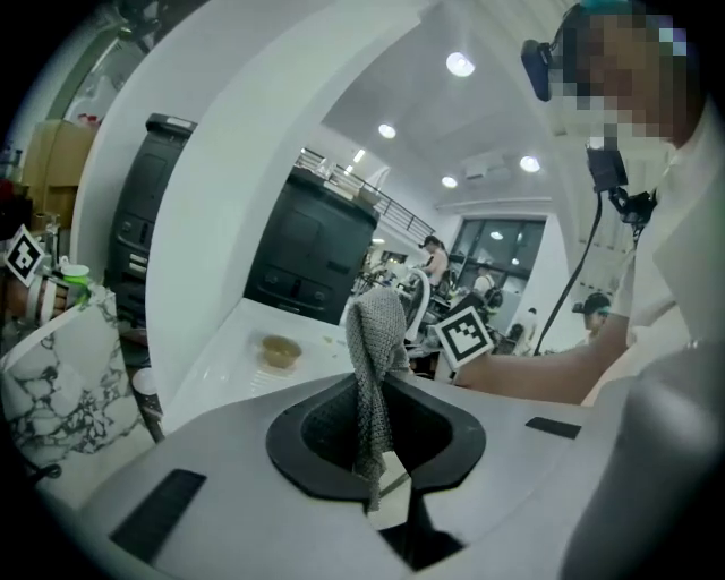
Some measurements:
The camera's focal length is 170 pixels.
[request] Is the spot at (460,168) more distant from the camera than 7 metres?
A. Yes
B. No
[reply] B
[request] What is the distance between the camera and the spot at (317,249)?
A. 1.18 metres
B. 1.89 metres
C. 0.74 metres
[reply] C
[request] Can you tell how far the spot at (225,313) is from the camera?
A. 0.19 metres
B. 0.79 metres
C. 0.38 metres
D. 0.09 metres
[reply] C
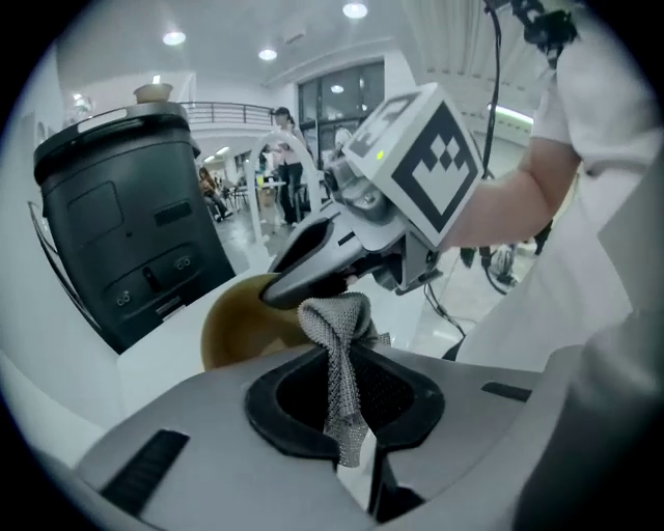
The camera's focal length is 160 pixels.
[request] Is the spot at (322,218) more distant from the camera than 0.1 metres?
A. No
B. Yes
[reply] B
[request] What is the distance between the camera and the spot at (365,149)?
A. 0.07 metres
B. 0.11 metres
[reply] A
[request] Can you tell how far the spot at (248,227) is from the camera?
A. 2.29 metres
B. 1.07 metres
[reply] A
